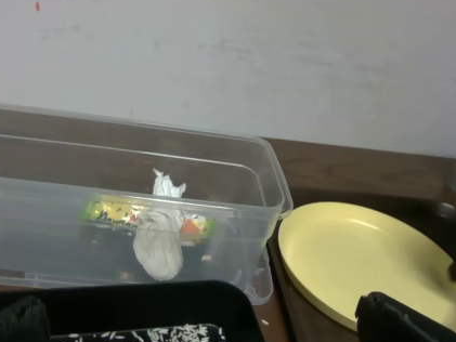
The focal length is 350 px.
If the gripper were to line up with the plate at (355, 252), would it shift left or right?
Looks like right.
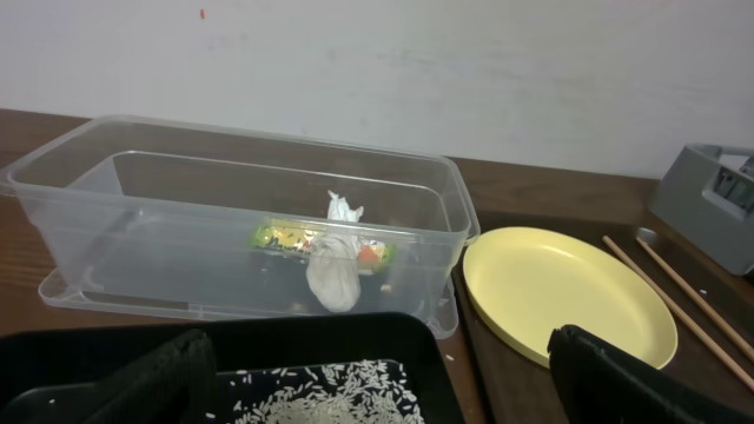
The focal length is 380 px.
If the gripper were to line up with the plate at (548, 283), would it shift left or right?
Looks like right.
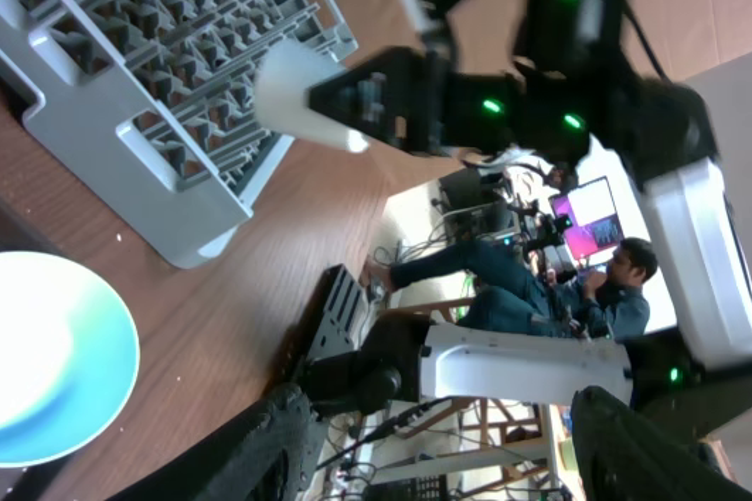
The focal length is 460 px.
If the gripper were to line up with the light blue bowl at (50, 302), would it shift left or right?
Looks like left.
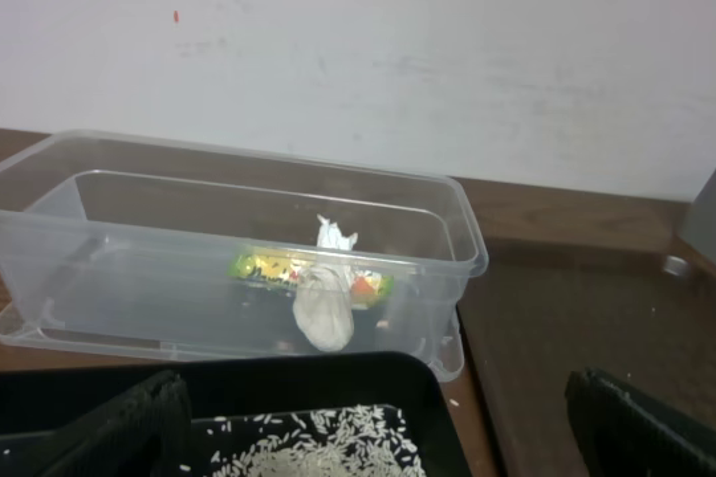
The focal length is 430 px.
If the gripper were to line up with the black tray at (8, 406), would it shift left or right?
Looks like left.
